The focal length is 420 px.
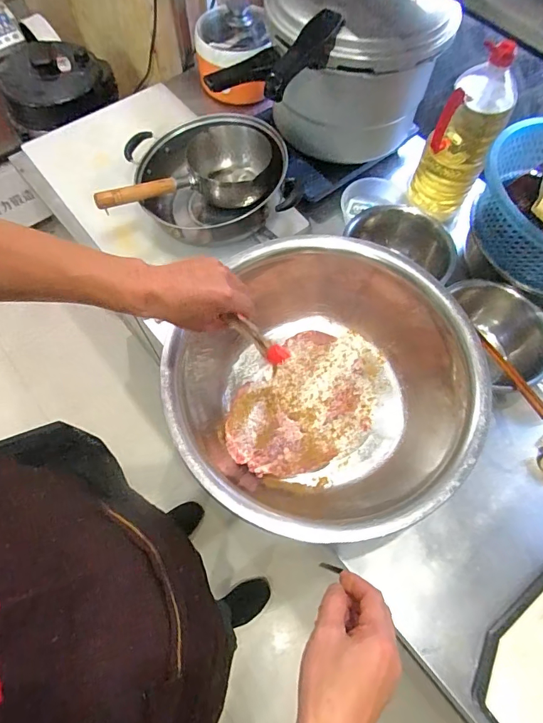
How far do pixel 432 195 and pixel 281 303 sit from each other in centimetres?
35.9

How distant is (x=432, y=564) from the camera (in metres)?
0.609

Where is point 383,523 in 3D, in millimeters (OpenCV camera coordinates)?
(133, 192, 494)

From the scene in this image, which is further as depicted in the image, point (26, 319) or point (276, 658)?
point (26, 319)

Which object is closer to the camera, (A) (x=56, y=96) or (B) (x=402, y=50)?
(B) (x=402, y=50)

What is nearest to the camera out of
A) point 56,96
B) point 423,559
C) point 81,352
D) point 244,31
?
point 423,559

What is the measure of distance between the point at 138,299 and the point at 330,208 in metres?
0.556

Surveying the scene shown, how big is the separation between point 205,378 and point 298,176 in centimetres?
41.7

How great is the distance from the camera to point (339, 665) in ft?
1.053

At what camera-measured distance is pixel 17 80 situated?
101.8 cm

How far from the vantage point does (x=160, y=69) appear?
108.6cm

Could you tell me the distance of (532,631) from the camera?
551 millimetres

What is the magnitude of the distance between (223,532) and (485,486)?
898 millimetres

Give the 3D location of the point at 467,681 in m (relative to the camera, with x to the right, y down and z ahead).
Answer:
(0.253, 0.413, 0.538)

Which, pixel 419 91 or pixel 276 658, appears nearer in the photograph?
pixel 419 91

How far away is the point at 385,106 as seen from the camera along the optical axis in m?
0.704

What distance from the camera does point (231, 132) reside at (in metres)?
0.798

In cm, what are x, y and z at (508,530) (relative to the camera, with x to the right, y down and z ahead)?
(34.4, 24.6, 60.6)

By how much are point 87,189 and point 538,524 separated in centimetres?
101.7

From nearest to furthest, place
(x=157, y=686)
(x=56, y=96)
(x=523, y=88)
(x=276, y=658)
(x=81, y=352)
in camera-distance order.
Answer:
(x=157, y=686), (x=523, y=88), (x=56, y=96), (x=276, y=658), (x=81, y=352)

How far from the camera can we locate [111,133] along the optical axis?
0.902m

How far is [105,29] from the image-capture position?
1.126m

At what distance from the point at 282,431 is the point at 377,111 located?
563 mm
